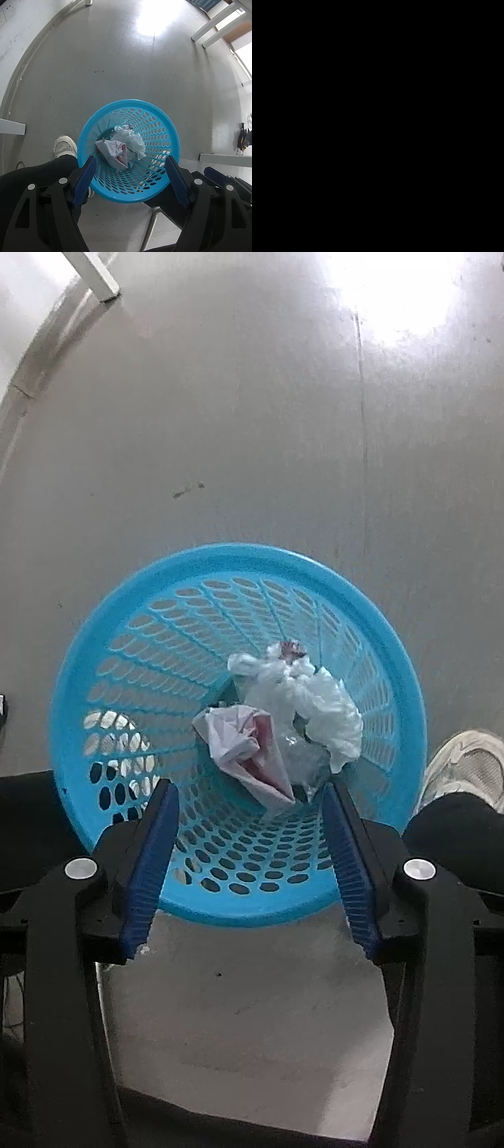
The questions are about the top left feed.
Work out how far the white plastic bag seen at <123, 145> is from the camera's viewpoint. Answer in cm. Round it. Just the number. 41
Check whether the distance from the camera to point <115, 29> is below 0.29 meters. No.
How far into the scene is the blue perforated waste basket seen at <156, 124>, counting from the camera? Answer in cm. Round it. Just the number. 34
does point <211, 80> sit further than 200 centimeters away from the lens No.
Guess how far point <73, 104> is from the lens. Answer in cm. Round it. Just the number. 48
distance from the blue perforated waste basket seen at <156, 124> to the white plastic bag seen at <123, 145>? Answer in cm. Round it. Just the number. 14
